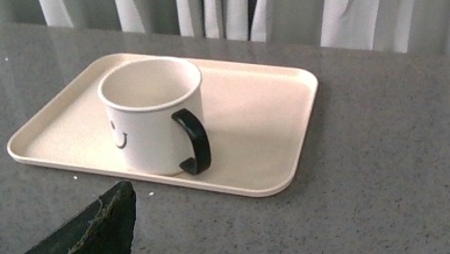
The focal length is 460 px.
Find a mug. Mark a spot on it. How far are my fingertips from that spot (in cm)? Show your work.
Where the fingertips would meet: at (326, 197), depth ≈ 10.0 cm
Mug: at (151, 96), depth ≈ 48.3 cm
Forward = object depth - fingertip depth = 48.3 - 10.0 = 38.3 cm
Right of the fingertips ≈ -15.2 cm
Down from the fingertips ≈ -1.9 cm
Straight-line distance = √(forward² + right² + down²) = √(38.3² + (-15.2)² + (-1.9)²) = 41.2 cm
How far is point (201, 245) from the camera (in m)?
0.383
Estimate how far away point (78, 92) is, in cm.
57.8
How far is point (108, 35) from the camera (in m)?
0.732
